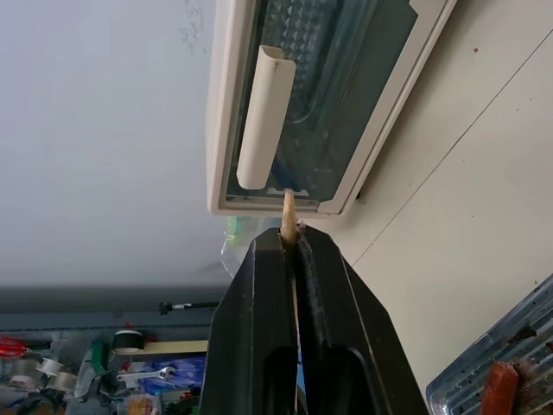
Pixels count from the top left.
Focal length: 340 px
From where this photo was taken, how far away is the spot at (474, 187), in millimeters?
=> About 273 millimeters
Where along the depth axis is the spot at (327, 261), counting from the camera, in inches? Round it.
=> About 3 inches
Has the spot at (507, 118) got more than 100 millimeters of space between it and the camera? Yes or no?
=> Yes
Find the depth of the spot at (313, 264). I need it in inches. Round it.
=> About 3 inches
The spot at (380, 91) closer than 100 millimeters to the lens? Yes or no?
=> No
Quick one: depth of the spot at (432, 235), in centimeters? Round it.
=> About 32 centimeters
